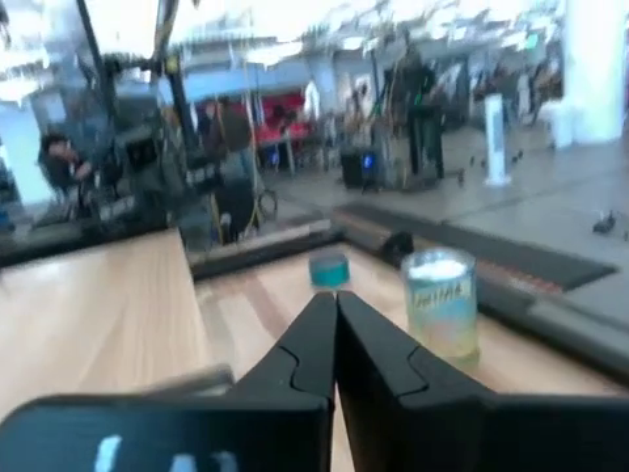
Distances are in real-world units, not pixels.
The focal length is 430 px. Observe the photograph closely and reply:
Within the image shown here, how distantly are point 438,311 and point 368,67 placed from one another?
4.723m

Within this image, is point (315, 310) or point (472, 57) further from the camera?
point (472, 57)

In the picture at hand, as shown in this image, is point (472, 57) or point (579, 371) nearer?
point (579, 371)

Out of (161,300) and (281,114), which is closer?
(161,300)

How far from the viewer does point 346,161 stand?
4874mm

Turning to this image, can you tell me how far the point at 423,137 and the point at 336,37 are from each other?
1477 mm

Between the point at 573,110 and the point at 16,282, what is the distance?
18.795 feet

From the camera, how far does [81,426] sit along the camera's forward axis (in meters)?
0.034

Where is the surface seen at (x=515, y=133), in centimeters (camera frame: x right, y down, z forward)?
(235.2, -120.8, 508.8)

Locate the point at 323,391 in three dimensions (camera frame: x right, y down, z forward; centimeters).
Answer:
(0.1, 2.1, 5.7)

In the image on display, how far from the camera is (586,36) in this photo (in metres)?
4.656

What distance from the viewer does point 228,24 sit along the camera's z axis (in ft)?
14.190

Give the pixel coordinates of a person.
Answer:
(66, 165)

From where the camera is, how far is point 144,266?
0.406 m

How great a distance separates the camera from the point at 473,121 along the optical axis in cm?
501.9

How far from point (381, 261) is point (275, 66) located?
13.967 feet

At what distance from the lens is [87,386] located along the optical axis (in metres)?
0.209

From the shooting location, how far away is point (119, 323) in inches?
11.01
